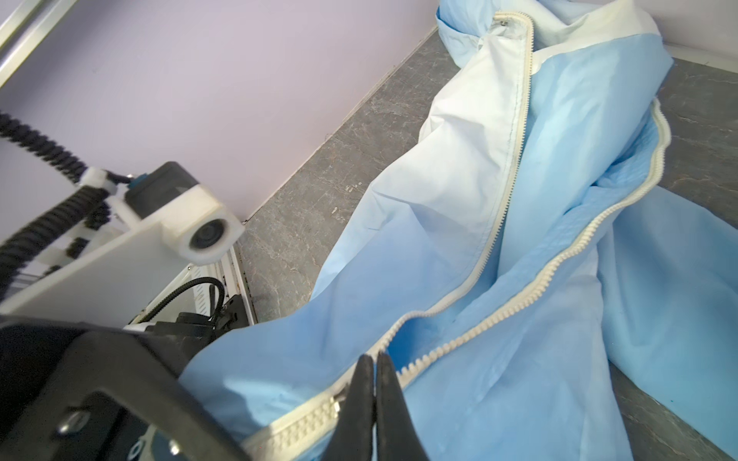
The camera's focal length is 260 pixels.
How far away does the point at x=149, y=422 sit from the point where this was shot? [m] Approx. 0.093 metres.
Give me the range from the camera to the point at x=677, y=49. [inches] Approx. 13.2 inches.
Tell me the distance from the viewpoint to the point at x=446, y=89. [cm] Approx. 37.3 centimetres.
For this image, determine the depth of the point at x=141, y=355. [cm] Approx. 10.7 centimetres.
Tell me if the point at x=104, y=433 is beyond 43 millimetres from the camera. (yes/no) Yes.
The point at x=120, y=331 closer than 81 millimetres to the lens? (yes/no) No.
